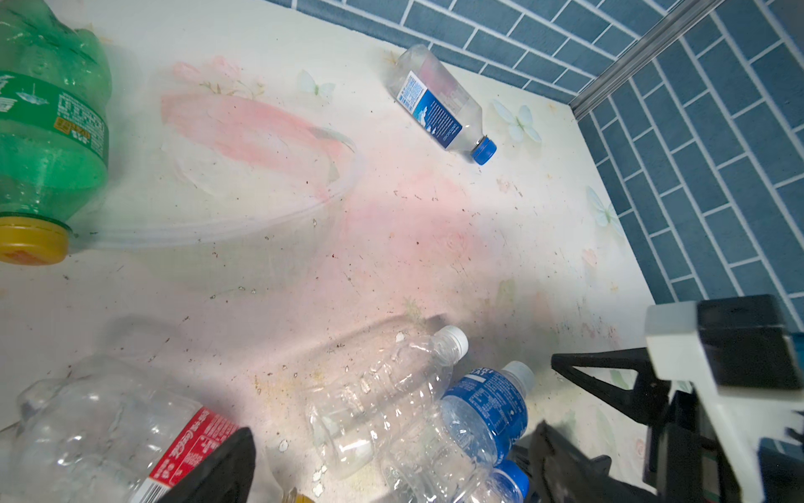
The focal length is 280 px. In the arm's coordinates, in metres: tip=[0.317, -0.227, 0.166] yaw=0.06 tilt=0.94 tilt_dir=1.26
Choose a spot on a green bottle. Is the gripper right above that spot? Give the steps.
Green bottle: pixel (54, 65)
Spot straight below the gripper: (302, 416)
Offset right in the image ≈ -0.182 m
Offset up in the image ≈ 0.196 m
Image right, in the arm's axes = (cos(yaw), sin(yaw)) = (cos(0.06), sin(0.06)) = (0.998, 0.060)
Image up, in the arm's axes = (-sin(yaw), cos(yaw)) = (-0.060, 0.998)
Move = offset right · image right + offset up · image up = -0.182 · (0.998, 0.060) + 0.196 · (-0.060, 0.998) = (-0.193, 0.185) m
Goal = tip + move = (0.317, -0.227) + (-0.193, 0.185) = (0.124, -0.042) m
Distance to move = √((-0.193)² + 0.185²) = 0.267 m
Lined up (within 0.02 m)? 0.267 ≥ 0.02, so no
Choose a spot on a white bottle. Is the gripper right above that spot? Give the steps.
White bottle: pixel (422, 84)
Spot straight below the gripper: (302, 416)
Offset right in the image ≈ 0.098 m
Offset up in the image ≈ 0.345 m
Image right, in the arm's axes = (cos(yaw), sin(yaw)) = (cos(0.06), sin(0.06)) = (0.998, 0.060)
Image up, in the arm's axes = (-sin(yaw), cos(yaw)) = (-0.060, 0.998)
Move = offset right · image right + offset up · image up = 0.098 · (0.998, 0.060) + 0.345 · (-0.060, 0.998) = (0.077, 0.350) m
Goal = tip + move = (0.317, -0.227) + (0.077, 0.350) = (0.394, 0.123) m
Distance to move = √(0.077² + 0.350²) = 0.358 m
Lined up (within 0.02 m)? 0.358 ≥ 0.02, so no
